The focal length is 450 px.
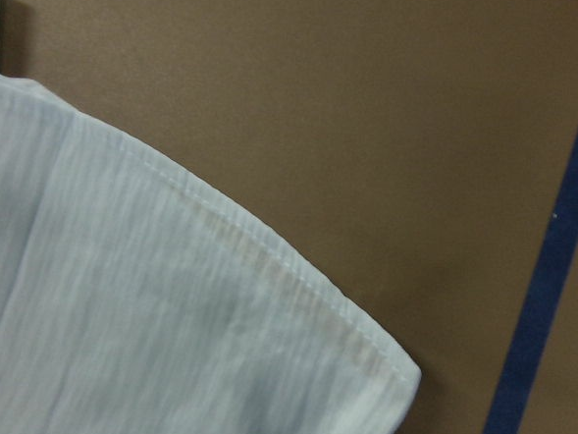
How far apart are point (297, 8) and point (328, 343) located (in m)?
0.121

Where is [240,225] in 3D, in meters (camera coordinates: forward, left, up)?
(0.162, 0.017, -0.003)

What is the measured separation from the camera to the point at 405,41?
16.2 centimetres

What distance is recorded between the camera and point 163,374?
160 mm

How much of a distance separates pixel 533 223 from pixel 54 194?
17.1 cm

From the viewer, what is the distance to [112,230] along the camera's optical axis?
168 mm

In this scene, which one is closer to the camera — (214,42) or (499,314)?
(499,314)

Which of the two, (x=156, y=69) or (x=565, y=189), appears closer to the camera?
(x=565, y=189)

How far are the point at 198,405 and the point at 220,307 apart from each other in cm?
3.4

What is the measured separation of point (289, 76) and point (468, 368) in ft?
0.387

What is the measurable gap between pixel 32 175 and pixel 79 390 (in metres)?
0.083

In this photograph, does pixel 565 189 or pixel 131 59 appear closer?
pixel 565 189

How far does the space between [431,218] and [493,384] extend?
57 millimetres

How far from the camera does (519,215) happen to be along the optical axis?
0.151 metres

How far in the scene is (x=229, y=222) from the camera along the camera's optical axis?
16.3 centimetres

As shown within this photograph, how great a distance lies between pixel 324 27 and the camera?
6.53 inches

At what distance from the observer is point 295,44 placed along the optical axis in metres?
0.167

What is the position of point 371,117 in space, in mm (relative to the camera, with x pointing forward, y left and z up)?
(161, -29, 35)

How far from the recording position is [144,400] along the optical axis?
160 millimetres

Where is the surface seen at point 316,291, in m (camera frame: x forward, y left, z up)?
(0.156, -0.009, -0.025)

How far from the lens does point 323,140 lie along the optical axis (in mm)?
162
